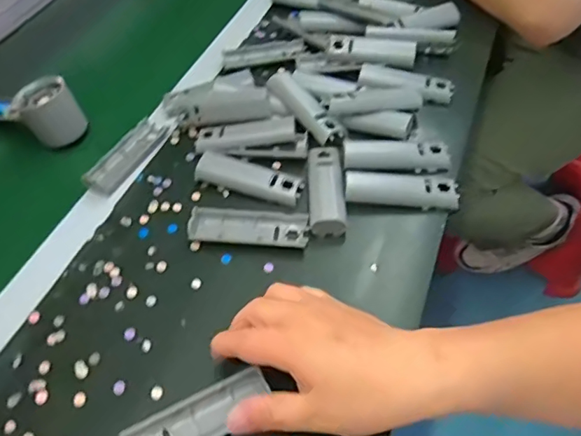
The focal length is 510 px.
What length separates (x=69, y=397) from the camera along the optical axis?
1.243 feet

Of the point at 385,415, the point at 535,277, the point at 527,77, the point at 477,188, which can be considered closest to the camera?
the point at 385,415

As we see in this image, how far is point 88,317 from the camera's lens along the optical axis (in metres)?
0.422

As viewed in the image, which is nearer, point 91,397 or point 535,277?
point 91,397

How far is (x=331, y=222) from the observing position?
45.3cm

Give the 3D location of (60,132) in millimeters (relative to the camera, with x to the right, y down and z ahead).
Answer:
(-250, -93, 557)

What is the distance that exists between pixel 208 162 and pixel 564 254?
101.0cm

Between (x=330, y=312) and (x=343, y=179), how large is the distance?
170mm

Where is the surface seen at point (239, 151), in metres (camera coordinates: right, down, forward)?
(-0.052, -0.067, 0.516)

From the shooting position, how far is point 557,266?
1.218 metres

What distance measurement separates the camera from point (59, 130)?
55.5 cm

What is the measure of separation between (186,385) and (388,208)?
0.777 ft

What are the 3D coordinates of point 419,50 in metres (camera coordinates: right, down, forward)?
(0.160, -0.207, 0.634)

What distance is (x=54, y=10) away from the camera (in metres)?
1.386

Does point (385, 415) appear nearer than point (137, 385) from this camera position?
Yes

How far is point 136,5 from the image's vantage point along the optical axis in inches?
65.47

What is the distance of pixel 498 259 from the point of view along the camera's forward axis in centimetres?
116.5

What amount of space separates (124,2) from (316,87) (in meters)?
1.296

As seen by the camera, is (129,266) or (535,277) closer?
(129,266)

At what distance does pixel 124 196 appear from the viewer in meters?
0.505

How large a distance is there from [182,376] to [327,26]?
0.473m

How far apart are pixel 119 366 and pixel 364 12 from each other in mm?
515

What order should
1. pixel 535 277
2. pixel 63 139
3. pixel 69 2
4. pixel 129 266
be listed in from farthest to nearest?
1. pixel 69 2
2. pixel 535 277
3. pixel 63 139
4. pixel 129 266
